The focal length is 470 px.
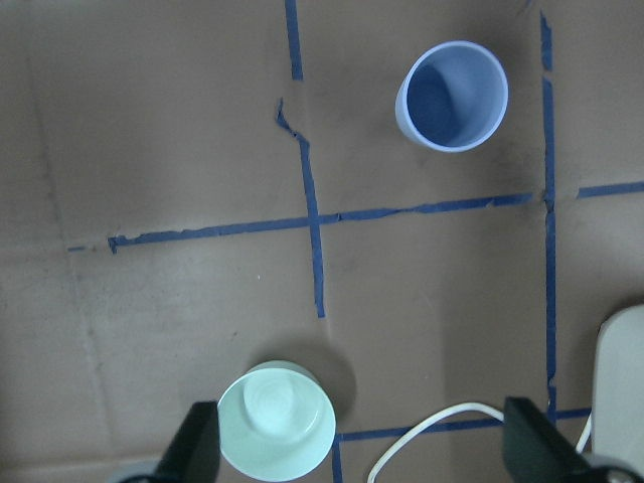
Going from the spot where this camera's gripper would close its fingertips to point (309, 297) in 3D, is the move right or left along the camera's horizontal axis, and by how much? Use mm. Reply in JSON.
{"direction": "left", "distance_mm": 30}

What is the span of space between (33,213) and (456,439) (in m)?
0.499

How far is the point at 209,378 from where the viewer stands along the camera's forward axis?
0.493m

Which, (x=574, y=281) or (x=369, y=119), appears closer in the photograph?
(x=369, y=119)

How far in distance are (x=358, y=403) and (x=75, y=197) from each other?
0.358 meters

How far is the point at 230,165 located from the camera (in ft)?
1.488

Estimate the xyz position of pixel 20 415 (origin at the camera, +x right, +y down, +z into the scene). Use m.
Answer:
(-0.332, 0.191, 0.498)

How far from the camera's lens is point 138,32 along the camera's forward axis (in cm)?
43.0

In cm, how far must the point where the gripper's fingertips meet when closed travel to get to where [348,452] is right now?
39.1

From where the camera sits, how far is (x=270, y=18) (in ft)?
1.409

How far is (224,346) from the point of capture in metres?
0.487

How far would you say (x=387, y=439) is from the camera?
50.7 centimetres

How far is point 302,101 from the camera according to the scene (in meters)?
0.444

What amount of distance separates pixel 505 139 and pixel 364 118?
13.9cm

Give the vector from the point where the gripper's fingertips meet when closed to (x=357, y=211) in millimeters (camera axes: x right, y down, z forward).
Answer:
(19, -86, 303)

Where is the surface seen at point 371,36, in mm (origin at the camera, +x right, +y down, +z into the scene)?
(41, -188, 434)

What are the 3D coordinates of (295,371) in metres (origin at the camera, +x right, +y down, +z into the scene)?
(-0.032, 0.132, 0.460)

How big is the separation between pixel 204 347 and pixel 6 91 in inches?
12.33

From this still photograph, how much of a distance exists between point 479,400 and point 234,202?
0.333m

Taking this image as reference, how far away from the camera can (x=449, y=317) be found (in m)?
0.483

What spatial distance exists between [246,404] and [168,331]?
111 millimetres

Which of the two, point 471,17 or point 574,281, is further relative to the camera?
point 574,281

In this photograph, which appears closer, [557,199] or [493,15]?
[493,15]

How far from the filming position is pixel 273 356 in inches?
19.26

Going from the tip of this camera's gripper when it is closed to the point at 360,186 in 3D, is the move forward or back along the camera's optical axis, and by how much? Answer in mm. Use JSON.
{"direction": "forward", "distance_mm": 299}
